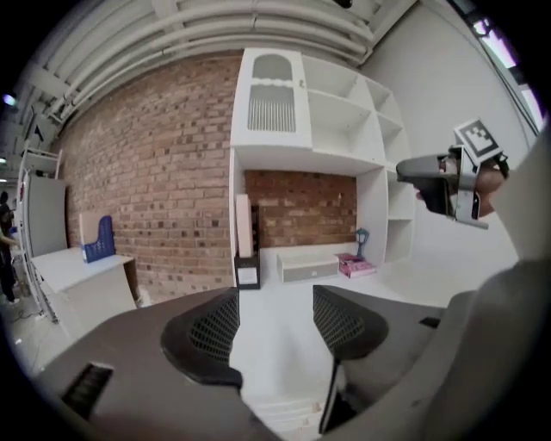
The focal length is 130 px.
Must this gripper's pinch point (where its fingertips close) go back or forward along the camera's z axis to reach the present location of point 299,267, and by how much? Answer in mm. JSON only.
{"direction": "forward", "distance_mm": 360}

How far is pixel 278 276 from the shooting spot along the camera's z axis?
21.29 inches

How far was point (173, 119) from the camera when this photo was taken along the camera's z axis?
0.627 metres

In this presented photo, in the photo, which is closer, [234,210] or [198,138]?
[234,210]

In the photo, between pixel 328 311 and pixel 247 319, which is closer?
pixel 328 311

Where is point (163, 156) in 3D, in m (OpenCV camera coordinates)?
(-0.743, -0.419, 0.644)

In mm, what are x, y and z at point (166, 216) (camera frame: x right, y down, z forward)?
(-689, -20, 677)

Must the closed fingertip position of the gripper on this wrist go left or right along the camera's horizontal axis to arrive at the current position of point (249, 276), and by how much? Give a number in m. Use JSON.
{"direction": "left", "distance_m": 0.100}

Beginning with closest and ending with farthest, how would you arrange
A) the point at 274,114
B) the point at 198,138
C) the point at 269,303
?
the point at 269,303 < the point at 274,114 < the point at 198,138

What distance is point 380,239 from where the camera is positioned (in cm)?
55.7

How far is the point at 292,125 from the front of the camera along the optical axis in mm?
431

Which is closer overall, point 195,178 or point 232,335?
point 232,335

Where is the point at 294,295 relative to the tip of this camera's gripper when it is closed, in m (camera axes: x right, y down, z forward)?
(0.053, 0.202, 0.287)

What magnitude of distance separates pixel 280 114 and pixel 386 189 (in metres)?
0.592

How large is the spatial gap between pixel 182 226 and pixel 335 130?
45.40 inches

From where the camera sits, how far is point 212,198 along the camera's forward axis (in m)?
0.716

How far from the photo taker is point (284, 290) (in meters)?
0.430

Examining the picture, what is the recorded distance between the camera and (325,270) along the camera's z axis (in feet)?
1.598

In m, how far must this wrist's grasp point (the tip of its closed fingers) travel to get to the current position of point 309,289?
0.394

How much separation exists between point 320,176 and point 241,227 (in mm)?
631

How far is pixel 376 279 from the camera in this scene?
17.01 inches

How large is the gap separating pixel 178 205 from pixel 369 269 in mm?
1080

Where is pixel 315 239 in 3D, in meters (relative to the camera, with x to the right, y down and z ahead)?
(0.255, 0.124, 0.810)

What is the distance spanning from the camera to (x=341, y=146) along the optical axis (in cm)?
72.3

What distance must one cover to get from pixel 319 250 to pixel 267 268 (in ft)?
1.065

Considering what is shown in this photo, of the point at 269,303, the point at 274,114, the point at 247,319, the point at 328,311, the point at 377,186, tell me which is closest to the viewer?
the point at 328,311

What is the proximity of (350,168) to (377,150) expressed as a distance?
0.567ft
